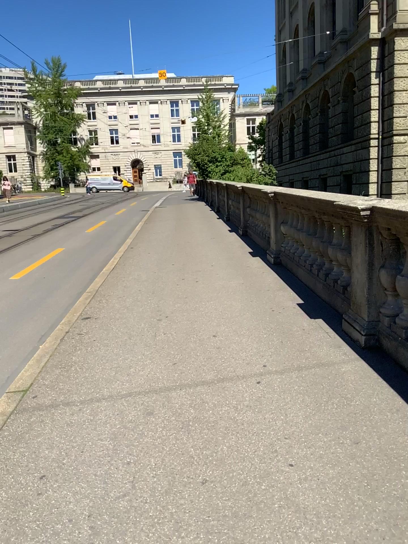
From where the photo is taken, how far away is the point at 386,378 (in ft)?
9.27

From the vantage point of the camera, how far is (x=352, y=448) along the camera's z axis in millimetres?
2205

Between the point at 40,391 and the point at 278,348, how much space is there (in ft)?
5.74

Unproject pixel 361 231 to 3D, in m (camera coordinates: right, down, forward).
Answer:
(1.14, -0.28, 3.29)

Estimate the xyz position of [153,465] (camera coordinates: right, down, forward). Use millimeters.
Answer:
(-253, 952, 2211)

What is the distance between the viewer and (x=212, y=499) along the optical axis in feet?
6.40

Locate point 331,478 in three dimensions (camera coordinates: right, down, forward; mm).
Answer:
(564, 925, 2016)

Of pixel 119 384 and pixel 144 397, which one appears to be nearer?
pixel 144 397

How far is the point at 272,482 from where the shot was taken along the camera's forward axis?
2.02 m

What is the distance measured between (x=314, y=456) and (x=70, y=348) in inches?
92.7

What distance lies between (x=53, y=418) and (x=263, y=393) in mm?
1286

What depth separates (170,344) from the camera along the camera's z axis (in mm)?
3744

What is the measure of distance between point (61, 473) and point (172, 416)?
0.69 meters

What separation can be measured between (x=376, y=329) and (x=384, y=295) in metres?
0.29

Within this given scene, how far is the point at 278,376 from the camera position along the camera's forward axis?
303 centimetres

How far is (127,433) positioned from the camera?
2500 mm

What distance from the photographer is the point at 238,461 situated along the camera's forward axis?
219cm

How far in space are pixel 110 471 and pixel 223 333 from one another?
1.84m

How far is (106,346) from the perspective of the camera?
3.79 meters
